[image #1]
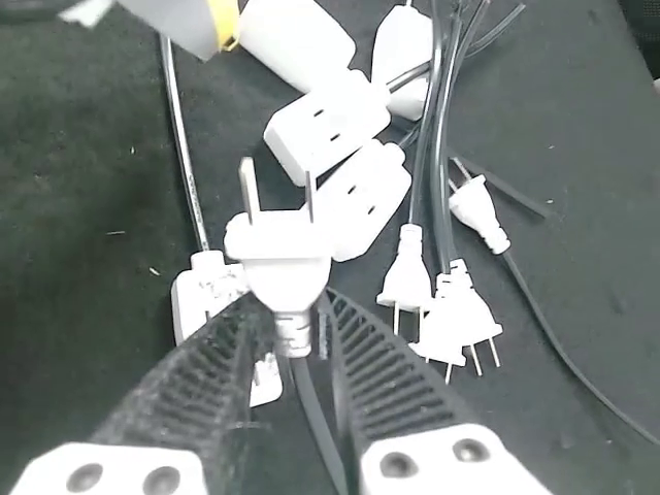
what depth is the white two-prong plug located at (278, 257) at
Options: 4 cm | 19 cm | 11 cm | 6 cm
11 cm
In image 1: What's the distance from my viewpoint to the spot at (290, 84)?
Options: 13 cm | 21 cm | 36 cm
21 cm
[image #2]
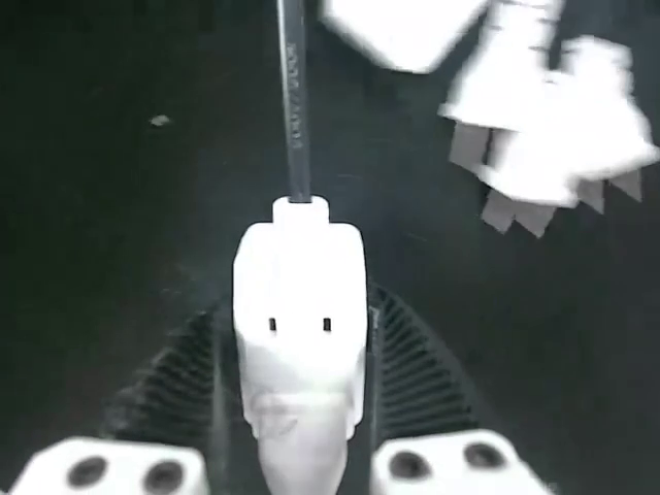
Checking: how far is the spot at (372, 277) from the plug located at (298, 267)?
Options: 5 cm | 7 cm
7 cm
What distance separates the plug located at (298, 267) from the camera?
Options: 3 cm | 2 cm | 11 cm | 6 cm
11 cm
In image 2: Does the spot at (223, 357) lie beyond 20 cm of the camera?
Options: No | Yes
No
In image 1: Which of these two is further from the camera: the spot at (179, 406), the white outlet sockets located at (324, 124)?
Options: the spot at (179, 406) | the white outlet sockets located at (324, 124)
the white outlet sockets located at (324, 124)
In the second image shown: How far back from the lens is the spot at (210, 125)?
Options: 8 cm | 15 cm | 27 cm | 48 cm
15 cm
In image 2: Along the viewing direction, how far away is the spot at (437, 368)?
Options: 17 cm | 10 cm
10 cm
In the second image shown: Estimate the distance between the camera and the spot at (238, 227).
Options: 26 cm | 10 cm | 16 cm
16 cm
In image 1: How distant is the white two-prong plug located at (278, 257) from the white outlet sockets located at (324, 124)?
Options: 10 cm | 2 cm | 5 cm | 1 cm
10 cm
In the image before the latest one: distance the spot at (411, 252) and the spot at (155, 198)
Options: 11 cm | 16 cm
11 cm
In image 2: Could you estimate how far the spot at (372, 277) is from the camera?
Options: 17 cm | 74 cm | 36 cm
17 cm
